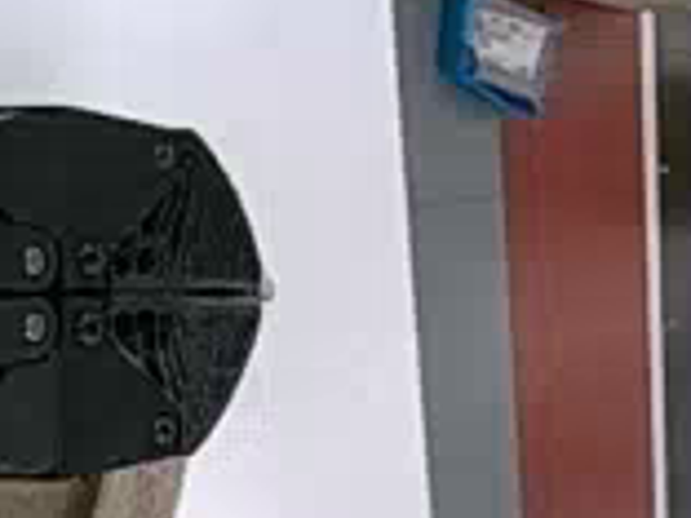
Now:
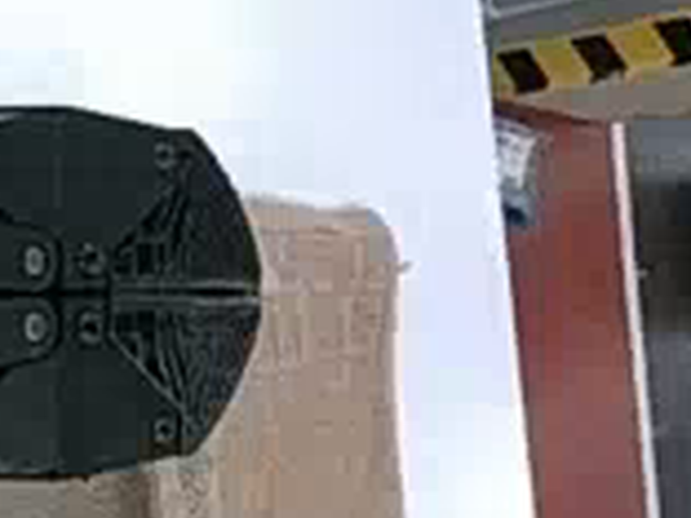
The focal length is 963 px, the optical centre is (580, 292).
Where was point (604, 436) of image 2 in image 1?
[611, 329]
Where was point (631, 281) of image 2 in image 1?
[651, 177]
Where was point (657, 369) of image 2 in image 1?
[673, 266]
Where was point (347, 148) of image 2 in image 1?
[206, 76]
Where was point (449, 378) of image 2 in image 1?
[322, 303]
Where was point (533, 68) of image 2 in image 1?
out of view
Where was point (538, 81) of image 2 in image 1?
out of view
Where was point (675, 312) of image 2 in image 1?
out of view
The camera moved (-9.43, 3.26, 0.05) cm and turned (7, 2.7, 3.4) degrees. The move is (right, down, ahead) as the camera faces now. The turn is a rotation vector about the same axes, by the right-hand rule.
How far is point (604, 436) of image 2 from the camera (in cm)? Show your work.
Match in image 1: (611, 329)
Lens distortion: small
Without the rotation = (611, 329) rotated by (-7, -2.7, -3.4) degrees = (571, 447)
Parallax in x = 571 - 604 = -33 px
Pixels from centre = 571 - 580 = -9 px
Depth = (focal length × move right - pixels from centre × move ahead) / parallax = (963 × (-9.43) - (-9) × 0.05) / (-33) = (-9081.09 - (-0.45)) / (-33) = -9080.64 / (-33) = 275.2 cm
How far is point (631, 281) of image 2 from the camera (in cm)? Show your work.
Match in image 1: (651, 177)
Lens distortion: small
Without the rotation = (651, 177) rotated by (-7, -2.7, -3.4) degrees = (602, 293)
Parallax in x = 602 - 631 = -29 px
Pixels from centre = 602 - 580 = 22 px
Depth = (focal length × move right - pixels from centre × move ahead) / parallax = (963 × (-9.43) - 22 × 0.05) / (-29) = (-9081.09 - 1.1) / (-29) = -9082.19 / (-29) = 313.2 cm
